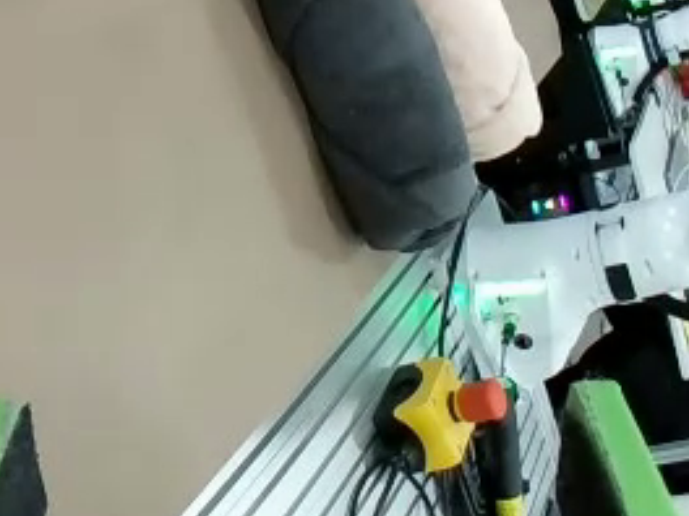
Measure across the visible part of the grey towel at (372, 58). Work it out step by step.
True size: about 8.0 cm
Opposite edges: (297, 89), (432, 34)
Size in the image = sqrt((432 - 297)^2 + (89 - 34)^2) = 146 px
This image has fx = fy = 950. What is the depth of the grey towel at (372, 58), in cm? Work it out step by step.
Distance = focal length * true size / size in the image = 950 * 8.0 / 146 = 52.1 cm
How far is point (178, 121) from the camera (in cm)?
42.2
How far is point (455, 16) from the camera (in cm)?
64.6
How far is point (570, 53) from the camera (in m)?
2.00
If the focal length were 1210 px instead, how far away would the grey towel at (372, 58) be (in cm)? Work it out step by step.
Distance = focal length * true size / size in the image = 1210 * 8.0 / 146 = 66.3 cm
